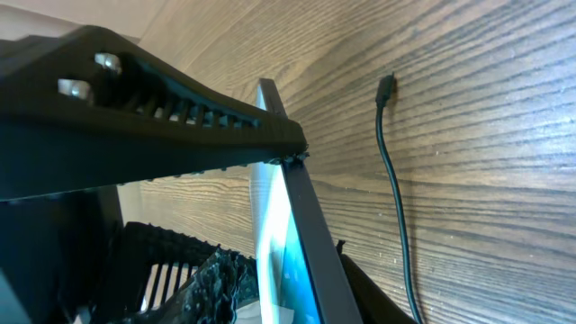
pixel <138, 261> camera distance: 13.8 cm
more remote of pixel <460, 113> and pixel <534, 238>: pixel <460, 113>
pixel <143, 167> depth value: 6.7 cm
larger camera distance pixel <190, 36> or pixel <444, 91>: pixel <190, 36>
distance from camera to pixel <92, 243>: 12.5 cm
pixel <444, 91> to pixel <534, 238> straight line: 10.0 cm
